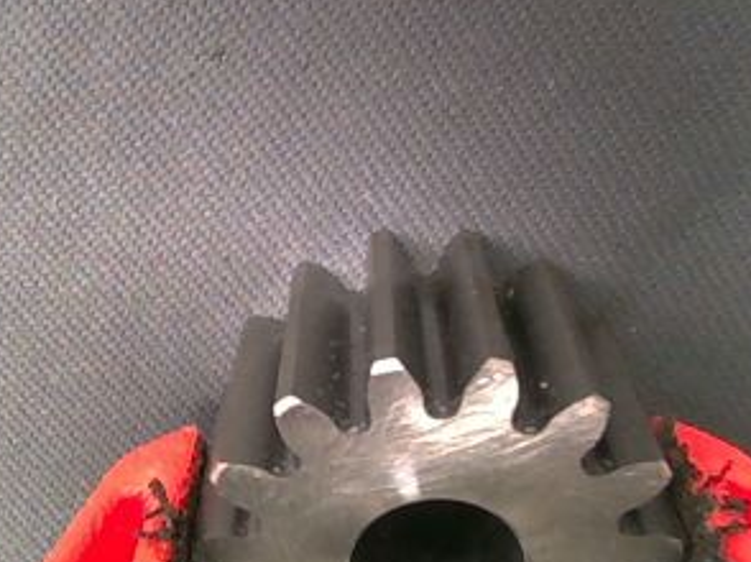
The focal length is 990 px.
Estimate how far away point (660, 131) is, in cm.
9.1
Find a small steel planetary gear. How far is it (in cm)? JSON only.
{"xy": [440, 473], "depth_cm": 7.8}
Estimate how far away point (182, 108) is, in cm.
9.2
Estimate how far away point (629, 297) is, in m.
0.098
